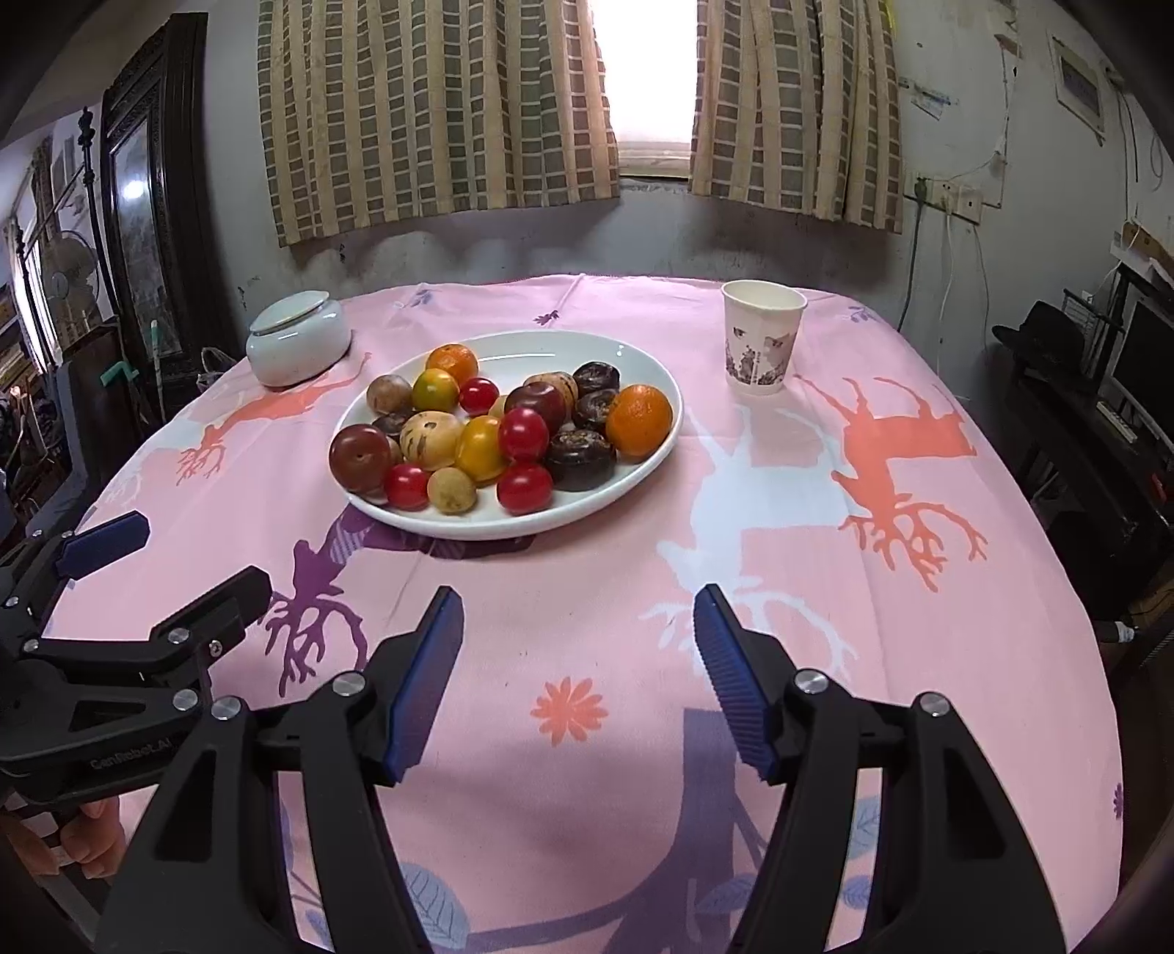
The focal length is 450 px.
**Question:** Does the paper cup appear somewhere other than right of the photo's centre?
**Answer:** no

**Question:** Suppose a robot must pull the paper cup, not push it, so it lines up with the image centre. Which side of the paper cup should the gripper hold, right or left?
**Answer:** left

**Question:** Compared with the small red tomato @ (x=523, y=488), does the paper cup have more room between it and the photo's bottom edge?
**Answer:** yes

